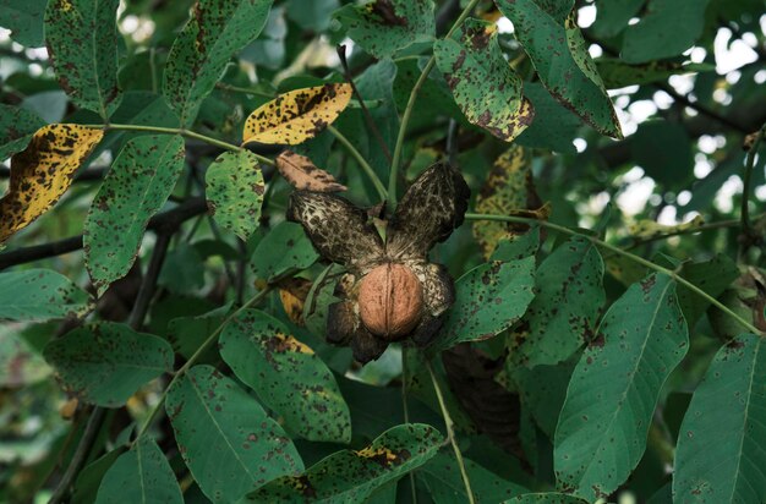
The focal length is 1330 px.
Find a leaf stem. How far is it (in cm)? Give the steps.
Location: (624, 255)
Edge pixels: (468, 213), (761, 333)
Size in pixels = √((761 − 468)² + (333 − 213)²) = 317 px
Physical size ≈ 16.0 cm
Distance from the camera = focal length × physical size / size in pixels = 1330 × 16.0 / 317 = 67.1 cm
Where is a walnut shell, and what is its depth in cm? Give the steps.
Location: (390, 301)
Edge pixels: (389, 339), (390, 263)
Size in pixels = √((390 − 389)² + (339 − 263)²) = 76 px
Physical size ≈ 3.7 cm
Distance from the camera = focal length × physical size / size in pixels = 1330 × 3.7 / 76 = 64.8 cm
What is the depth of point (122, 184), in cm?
64.9
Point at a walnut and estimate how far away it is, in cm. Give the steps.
Location: (389, 262)
Edge pixels: (357, 360), (431, 166)
Size in pixels = √((431 − 357)² + (360 − 166)²) = 208 px
Physical size ≈ 10.3 cm
Distance from the camera = focal length × physical size / size in pixels = 1330 × 10.3 / 208 = 65.9 cm
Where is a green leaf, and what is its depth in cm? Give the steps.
Location: (129, 204)
Edge pixels: (93, 284), (164, 135)
Size in pixels = √((164 − 93)² + (284 − 135)²) = 165 px
Physical size ≈ 8.0 cm
Distance from the camera = focal length × physical size / size in pixels = 1330 × 8.0 / 165 = 64.5 cm
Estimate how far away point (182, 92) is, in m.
0.69
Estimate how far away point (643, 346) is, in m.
0.64
